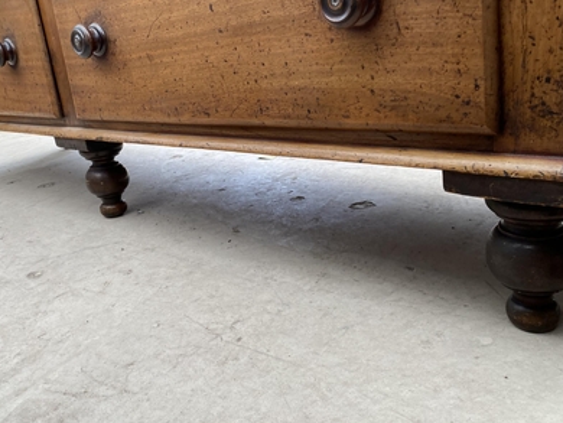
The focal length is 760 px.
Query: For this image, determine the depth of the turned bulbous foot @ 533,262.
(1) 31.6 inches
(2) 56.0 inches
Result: 1
